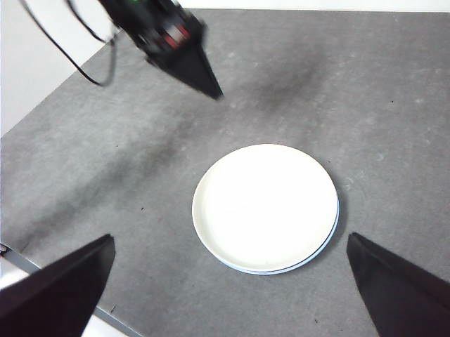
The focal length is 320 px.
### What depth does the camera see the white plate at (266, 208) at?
468 mm

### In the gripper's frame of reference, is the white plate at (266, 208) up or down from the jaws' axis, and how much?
down 153 mm

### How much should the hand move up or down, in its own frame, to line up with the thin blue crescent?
down 176 mm

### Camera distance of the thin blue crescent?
388 mm

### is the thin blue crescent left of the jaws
nope

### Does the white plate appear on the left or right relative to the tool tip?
right

